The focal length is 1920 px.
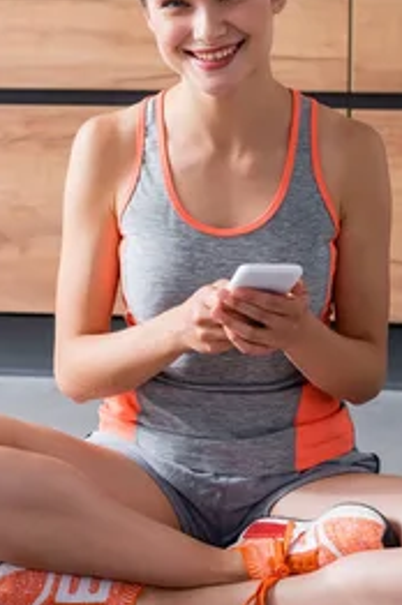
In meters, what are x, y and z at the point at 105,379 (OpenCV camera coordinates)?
(-0.10, 0.08, 2.02)

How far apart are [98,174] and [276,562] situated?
0.46 meters

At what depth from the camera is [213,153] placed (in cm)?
208

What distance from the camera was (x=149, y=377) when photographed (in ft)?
6.59

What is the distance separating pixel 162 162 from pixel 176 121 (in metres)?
0.05

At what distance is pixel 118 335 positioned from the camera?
1996mm

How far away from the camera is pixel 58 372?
2.09 metres

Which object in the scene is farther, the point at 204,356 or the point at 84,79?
the point at 84,79

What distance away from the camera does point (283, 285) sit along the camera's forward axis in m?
1.80

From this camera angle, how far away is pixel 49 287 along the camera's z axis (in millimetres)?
3341

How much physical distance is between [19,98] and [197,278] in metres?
1.34

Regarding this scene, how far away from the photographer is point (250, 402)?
2057 mm

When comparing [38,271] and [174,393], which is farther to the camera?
[38,271]

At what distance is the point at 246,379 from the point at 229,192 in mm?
200

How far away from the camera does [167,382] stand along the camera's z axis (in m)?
2.07

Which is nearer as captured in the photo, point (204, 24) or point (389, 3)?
point (204, 24)

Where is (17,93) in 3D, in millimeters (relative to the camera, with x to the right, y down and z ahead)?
(-318, -361, 3301)

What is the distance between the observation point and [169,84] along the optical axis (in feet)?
10.7

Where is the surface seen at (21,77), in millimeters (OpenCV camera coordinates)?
(-308, -387, 3278)

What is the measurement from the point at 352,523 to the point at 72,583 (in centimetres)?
30

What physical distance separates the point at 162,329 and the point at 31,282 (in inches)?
56.2
